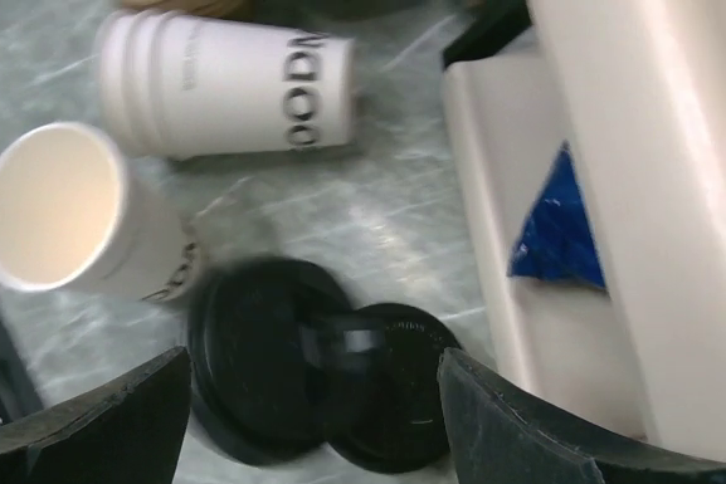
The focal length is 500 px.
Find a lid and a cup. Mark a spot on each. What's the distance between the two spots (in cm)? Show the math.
Lid: pixel (400, 439), depth: about 25.4 cm
Cup: pixel (64, 219), depth: about 25.2 cm
Difference in the image plane: about 20.6 cm
Depth difference = 25.4 - 25.2 = 0.2 cm
Distance = sqrt(difference in the image plane^2 + depth difference^2) = sqrt(20.6^2 + 0.2^2) = 20.6 cm
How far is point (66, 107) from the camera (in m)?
0.395
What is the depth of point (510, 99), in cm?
29.2
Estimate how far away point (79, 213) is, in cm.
24.7
